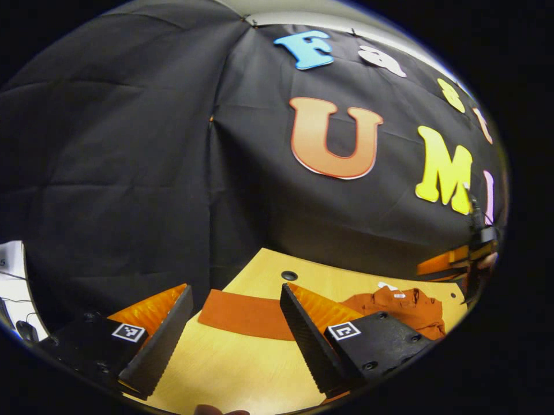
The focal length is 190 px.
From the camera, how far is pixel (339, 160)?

54.8 cm

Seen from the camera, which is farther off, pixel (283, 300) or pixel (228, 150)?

Pixel (228, 150)

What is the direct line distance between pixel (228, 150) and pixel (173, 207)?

28.5 cm

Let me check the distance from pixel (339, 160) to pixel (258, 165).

26.3 cm

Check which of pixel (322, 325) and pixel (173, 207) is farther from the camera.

Pixel (173, 207)

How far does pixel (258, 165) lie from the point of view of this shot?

58.9 cm

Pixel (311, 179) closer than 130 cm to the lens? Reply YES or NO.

YES

